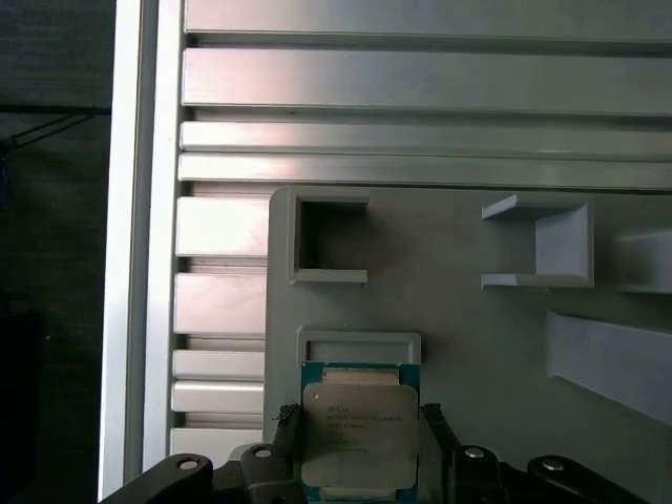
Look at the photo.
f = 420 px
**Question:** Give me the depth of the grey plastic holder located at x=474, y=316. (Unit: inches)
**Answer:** 8.2

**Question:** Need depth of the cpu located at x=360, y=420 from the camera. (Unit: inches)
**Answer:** 5.9

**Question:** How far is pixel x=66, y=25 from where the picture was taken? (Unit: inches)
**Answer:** 43.2

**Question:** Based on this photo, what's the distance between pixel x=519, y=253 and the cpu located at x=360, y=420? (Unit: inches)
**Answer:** 4.7

